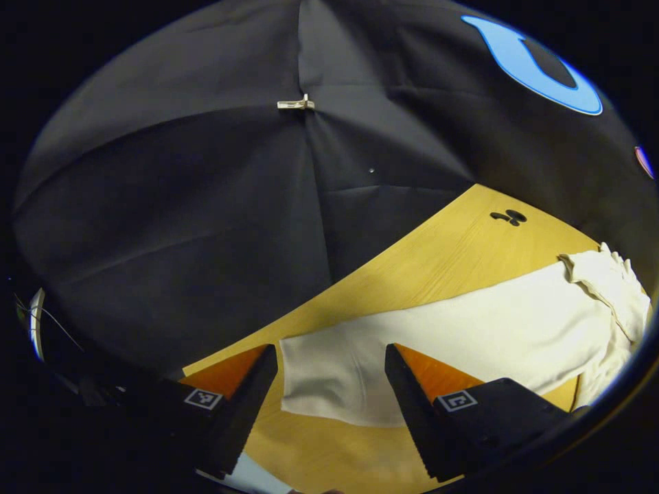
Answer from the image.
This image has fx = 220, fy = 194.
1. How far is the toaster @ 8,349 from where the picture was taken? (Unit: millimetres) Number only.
Not in this picture.
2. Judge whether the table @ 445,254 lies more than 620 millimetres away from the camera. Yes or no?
No.
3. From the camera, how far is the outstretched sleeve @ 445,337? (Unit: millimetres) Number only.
182
